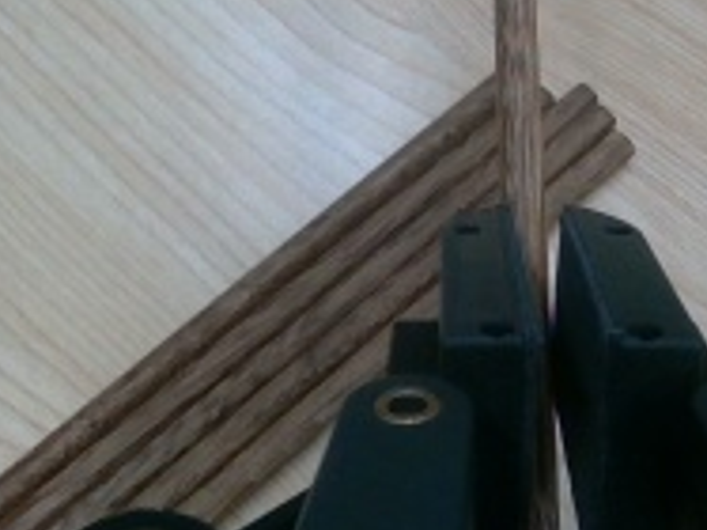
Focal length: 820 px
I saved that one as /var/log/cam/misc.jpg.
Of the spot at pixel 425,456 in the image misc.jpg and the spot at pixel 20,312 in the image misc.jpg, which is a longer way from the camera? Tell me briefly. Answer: Probably the spot at pixel 20,312 in the image misc.jpg.
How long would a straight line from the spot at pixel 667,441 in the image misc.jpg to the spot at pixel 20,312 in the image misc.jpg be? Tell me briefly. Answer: Estimated: 13.1 cm.
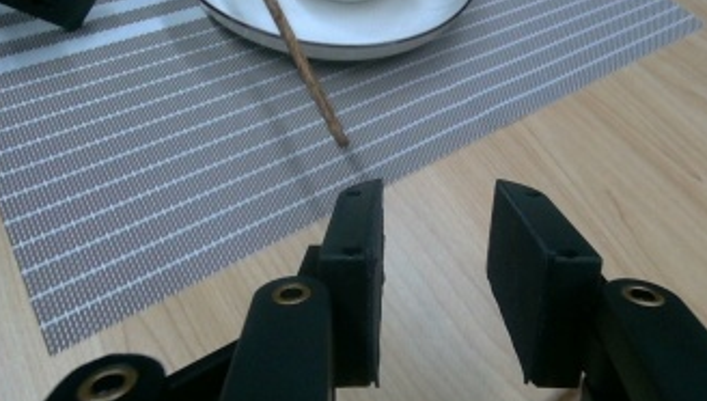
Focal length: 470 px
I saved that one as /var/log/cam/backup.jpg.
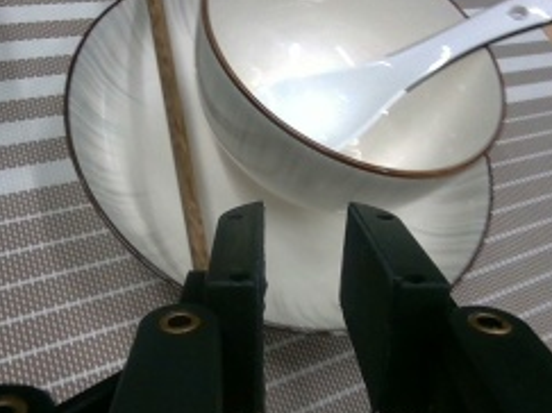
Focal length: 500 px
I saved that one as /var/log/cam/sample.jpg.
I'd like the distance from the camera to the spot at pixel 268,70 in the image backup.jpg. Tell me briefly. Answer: Roughly 26.4 cm from the viewpoint.
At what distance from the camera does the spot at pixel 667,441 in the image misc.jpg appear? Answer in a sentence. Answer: It's 7.5 cm away.
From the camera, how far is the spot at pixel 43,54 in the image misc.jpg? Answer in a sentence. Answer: It's 19.5 cm away.
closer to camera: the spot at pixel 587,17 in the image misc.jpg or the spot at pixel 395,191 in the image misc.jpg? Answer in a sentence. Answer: The spot at pixel 395,191 in the image misc.jpg is the nearer one.
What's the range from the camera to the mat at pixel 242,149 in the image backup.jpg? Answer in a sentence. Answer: That's 23.4 cm.
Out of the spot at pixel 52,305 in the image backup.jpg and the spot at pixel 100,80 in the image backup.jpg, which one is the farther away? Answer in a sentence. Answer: That's the spot at pixel 100,80 in the image backup.jpg.
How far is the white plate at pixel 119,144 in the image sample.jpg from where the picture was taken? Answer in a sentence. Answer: I'd estimate 19.8 cm.
